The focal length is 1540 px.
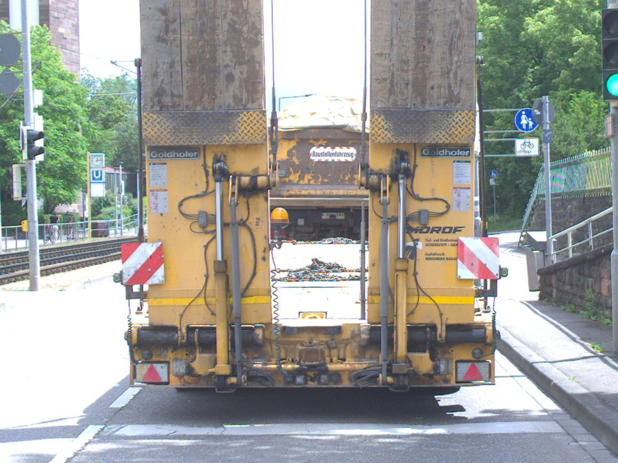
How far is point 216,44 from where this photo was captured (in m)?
10.0

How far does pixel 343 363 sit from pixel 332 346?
8.8 inches

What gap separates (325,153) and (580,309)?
4160 mm

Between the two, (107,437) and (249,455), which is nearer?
(249,455)

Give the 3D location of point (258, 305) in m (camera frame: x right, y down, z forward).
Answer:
(-0.33, 0.49, 10.21)

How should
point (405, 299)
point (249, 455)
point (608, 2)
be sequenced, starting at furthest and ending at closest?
point (608, 2)
point (405, 299)
point (249, 455)

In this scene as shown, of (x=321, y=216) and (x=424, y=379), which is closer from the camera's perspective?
(x=424, y=379)

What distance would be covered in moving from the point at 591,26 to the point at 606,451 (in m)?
59.8

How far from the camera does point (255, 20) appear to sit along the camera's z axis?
32.6ft

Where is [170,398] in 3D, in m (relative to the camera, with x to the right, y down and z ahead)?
(-1.09, 1.32, 12.21)

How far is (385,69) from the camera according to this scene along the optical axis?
10.1 meters

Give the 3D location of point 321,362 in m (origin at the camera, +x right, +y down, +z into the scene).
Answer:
(0.09, 0.89, 10.54)

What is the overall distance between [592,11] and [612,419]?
5869 centimetres

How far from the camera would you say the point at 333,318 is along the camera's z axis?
35.3 ft

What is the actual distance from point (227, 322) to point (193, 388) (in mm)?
596

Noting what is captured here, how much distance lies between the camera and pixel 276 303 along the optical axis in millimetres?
10063

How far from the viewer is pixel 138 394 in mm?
12538

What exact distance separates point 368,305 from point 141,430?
72.7 inches

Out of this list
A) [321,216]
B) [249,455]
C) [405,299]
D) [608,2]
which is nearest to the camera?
[249,455]

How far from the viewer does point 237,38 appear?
999 centimetres

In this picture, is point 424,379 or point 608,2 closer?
point 424,379

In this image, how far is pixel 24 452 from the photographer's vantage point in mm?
9710

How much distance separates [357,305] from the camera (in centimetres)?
1104
